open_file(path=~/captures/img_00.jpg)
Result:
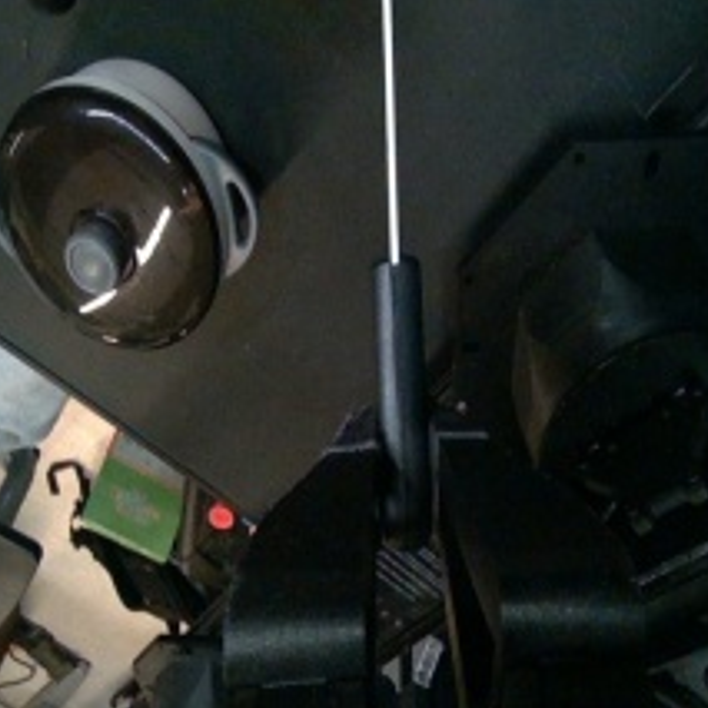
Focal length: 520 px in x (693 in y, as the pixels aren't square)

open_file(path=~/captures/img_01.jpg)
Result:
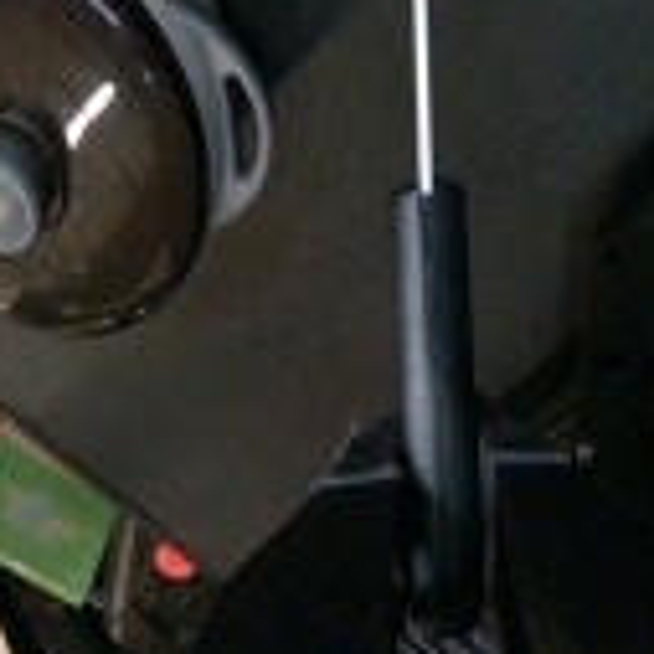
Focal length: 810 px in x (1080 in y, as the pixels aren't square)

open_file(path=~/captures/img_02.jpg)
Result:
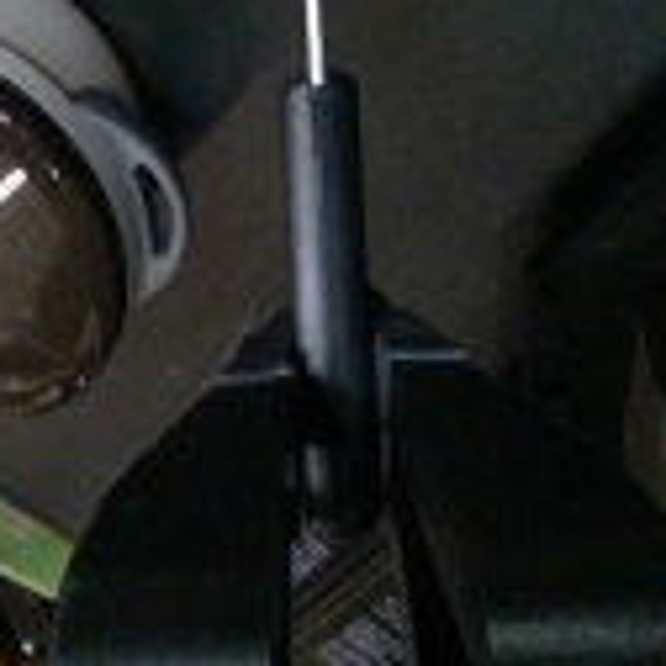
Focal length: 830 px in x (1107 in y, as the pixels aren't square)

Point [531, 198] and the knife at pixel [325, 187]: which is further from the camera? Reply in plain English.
Between point [531, 198] and the knife at pixel [325, 187], the greater distance from the camera belongs to point [531, 198].
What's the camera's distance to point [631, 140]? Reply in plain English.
From the look of it, point [631, 140] is 28.8 centimeters from the camera.
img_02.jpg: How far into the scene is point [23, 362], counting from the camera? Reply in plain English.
The distance between the lens and point [23, 362] is 27.5 centimeters.
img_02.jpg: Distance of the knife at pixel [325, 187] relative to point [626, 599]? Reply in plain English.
Taking depth into account, point [626, 599] and the knife at pixel [325, 187] are 6.1 centimeters apart.
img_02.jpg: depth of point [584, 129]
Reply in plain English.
From the look of it, point [584, 129] is 29.0 centimeters from the camera.
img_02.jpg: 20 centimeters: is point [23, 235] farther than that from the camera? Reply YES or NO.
YES
